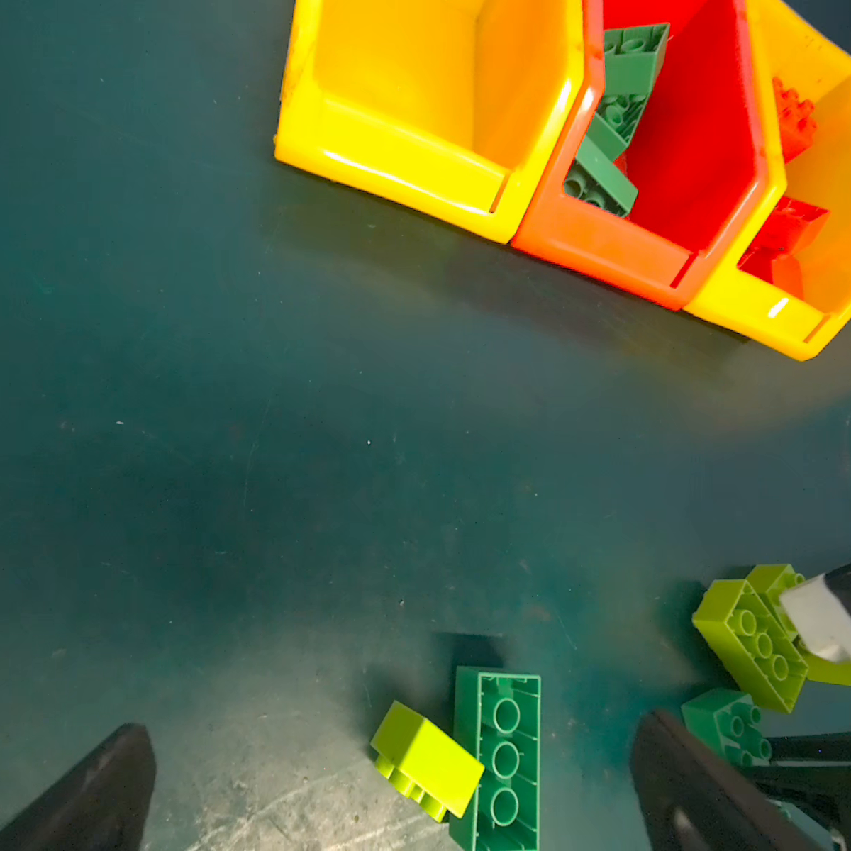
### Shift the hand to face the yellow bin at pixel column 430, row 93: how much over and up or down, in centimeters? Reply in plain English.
Getting the TCP in line with the yellow bin at pixel column 430, row 93 takes 2.3 cm right and 13.1 cm up.

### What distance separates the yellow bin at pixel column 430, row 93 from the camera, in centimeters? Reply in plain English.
From where the picture was taken, the yellow bin at pixel column 430, row 93 is about 27.3 cm away.

